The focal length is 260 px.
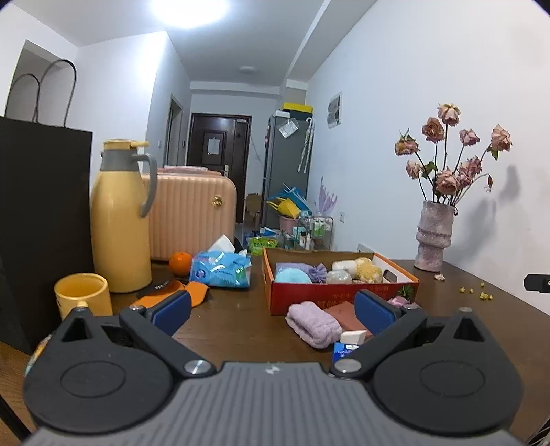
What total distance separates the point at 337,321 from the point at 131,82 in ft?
10.269

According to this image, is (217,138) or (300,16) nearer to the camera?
(300,16)

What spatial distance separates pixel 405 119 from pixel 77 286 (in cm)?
157.7

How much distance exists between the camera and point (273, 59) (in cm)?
307.9

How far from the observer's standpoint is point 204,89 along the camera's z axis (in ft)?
13.553

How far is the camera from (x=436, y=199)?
2.575 feet

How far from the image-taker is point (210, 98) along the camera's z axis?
4.384 meters

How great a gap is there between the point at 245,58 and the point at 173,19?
4.401 ft

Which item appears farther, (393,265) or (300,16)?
(300,16)

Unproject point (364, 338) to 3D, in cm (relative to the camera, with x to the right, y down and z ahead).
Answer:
(13.7, 16.6, 35.0)

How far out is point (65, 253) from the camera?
12.97 inches

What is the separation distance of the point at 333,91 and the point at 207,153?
2.954 metres

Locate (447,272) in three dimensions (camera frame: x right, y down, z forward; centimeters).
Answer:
(62.5, 15.8, 76.4)

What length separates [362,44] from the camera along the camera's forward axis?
166.0 centimetres

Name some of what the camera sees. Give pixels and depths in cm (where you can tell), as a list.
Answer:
- yellow mug [82,294]
- red-brown sponge [343,312]: 42.5 cm
- rolled lilac towel [312,324]: 36.5 cm
- blue tissue pack [220,268]: 54.2 cm
- red cardboard box [340,294]: 46.2 cm
- yellow thermos [118,219]: 43.1 cm

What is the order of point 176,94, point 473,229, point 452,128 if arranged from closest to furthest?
point 473,229 < point 452,128 < point 176,94

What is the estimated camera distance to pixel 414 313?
0.086m

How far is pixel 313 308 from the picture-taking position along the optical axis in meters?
0.409
